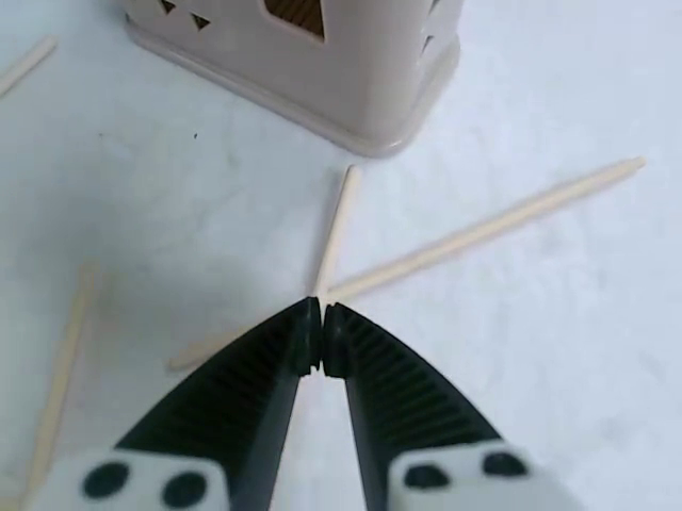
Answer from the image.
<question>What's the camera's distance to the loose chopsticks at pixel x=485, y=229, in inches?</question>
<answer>7.4 inches</answer>
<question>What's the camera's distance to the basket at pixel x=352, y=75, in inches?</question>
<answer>6.2 inches</answer>
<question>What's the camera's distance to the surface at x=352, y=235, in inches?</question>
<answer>7.5 inches</answer>
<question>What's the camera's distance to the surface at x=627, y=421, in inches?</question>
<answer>6.6 inches</answer>
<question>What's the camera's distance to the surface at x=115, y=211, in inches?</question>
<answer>7.9 inches</answer>
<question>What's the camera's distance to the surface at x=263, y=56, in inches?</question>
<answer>7.0 inches</answer>
